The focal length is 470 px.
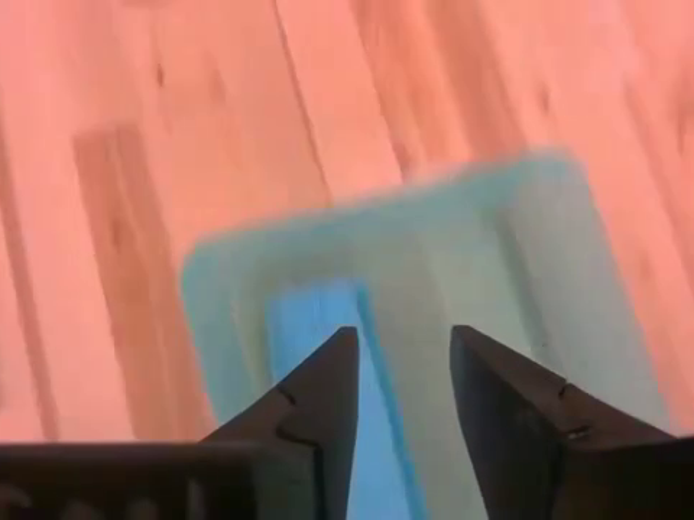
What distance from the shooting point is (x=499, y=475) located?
77mm

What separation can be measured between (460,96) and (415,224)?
3.39 inches

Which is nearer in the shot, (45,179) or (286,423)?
(286,423)

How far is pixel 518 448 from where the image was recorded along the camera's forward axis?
0.070m

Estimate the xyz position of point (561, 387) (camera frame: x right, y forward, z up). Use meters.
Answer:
(0.034, 0.073, -0.020)

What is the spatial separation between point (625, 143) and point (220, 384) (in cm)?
28.0

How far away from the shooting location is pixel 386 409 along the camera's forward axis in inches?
9.87

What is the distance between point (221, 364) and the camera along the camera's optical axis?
25.1cm

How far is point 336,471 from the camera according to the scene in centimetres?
6.9

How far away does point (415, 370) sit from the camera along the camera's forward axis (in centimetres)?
25.7

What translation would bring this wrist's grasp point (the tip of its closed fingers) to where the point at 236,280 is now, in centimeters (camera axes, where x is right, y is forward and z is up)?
(-7.3, 15.0, 0.8)

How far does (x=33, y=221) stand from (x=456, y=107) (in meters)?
0.248

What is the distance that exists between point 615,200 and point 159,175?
0.269 metres

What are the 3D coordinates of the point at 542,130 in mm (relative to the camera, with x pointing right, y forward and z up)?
(120, 285, 79)

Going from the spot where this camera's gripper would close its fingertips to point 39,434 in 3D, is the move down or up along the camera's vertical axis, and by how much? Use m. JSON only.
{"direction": "down", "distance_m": 0.069}

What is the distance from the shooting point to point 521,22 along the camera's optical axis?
0.968ft

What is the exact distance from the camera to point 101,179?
26.3 cm

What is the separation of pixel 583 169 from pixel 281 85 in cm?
18.9

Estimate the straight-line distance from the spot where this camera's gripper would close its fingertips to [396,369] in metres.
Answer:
0.153

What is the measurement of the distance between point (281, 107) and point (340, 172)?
0.052 m

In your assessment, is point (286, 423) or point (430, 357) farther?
point (430, 357)

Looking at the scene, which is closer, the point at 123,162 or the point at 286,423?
the point at 286,423

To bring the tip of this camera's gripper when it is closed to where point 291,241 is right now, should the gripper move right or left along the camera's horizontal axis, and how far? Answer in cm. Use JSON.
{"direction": "left", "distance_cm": 4.4}

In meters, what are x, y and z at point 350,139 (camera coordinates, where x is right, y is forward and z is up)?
(0.002, 0.276, 0.071)

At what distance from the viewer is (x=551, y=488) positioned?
61 mm
